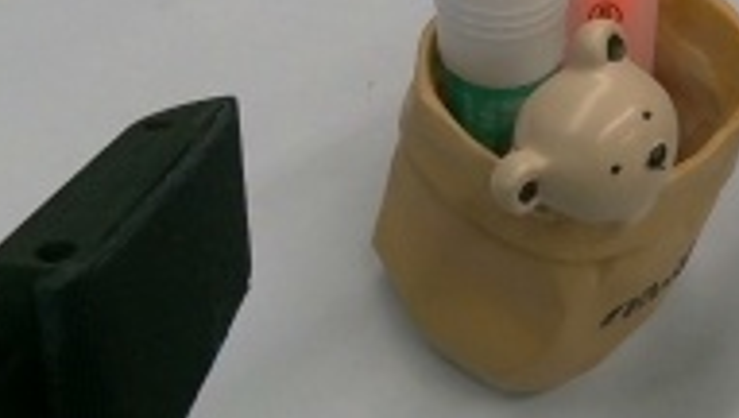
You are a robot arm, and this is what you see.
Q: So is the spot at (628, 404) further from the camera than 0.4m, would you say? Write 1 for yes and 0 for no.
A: 0
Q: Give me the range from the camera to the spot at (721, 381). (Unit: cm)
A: 21.0cm.
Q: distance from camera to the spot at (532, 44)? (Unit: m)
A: 0.151m.
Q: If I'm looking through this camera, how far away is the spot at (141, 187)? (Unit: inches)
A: 3.4in.
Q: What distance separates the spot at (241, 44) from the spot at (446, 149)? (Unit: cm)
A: 13.6cm.
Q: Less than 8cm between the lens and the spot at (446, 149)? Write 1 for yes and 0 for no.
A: 0
